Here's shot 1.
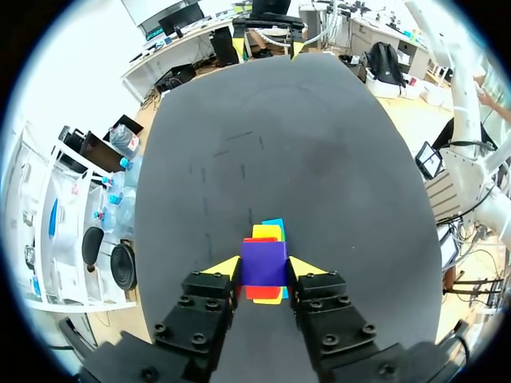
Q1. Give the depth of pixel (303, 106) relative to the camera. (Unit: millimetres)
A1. 351 millimeters

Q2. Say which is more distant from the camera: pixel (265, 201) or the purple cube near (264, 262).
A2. Pixel (265, 201)

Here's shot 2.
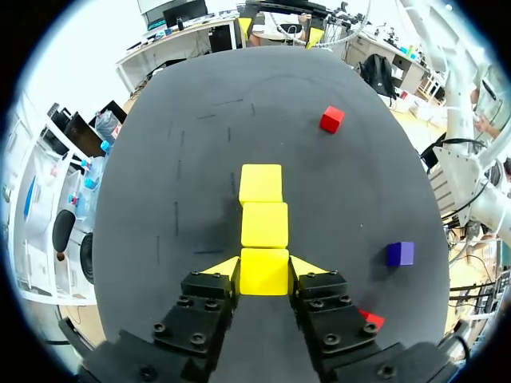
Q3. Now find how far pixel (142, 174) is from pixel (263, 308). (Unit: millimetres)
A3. 276 millimeters

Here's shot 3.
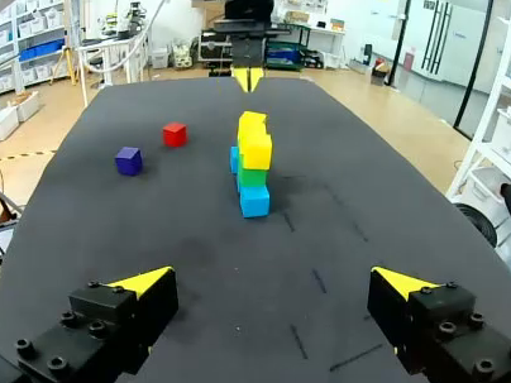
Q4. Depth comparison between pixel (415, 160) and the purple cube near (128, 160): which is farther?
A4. Pixel (415, 160)

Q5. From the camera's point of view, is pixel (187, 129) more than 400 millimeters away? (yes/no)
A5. Yes

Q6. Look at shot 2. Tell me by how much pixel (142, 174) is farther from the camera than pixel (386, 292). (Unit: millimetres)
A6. 79 millimeters

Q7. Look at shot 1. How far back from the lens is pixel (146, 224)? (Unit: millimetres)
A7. 319 millimeters

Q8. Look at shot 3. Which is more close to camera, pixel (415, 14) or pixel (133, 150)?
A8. Pixel (133, 150)

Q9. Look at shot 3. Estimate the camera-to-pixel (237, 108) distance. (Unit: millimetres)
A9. 586 millimeters

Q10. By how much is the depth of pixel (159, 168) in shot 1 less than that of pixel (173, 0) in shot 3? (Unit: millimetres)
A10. 2876 millimeters

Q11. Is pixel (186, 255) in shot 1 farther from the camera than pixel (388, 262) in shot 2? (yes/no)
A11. Yes

